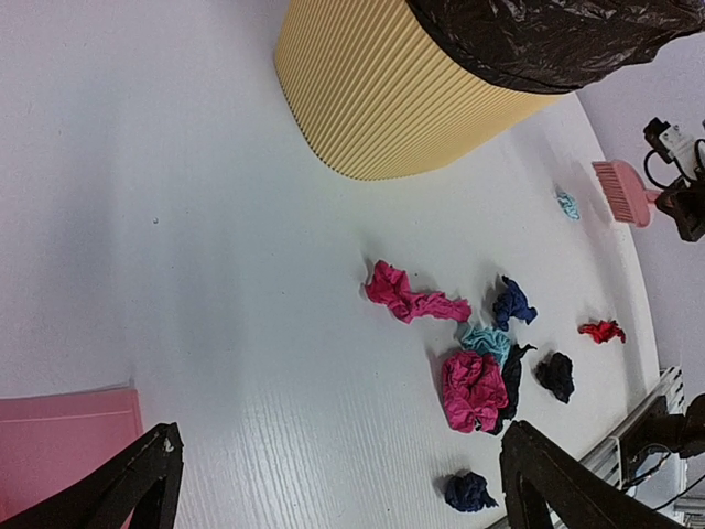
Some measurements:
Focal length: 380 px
**Quick one: how much further out is point x=503, y=240 than point x=367, y=263? Report lengths in inches.**
3.2

**Quick one: how much further out is point x=185, y=180 than point x=442, y=84? Report lengths in inches.**
2.8

**Quick one: how much further out is point x=215, y=254 than point x=430, y=35? Report lengths in inches.**
3.8

**Find the distance between point x=442, y=84 and point x=430, y=35. Report lengths in inches.**
1.4

**what depth is point x=275, y=212 at
Report lengths in inches.**
11.8

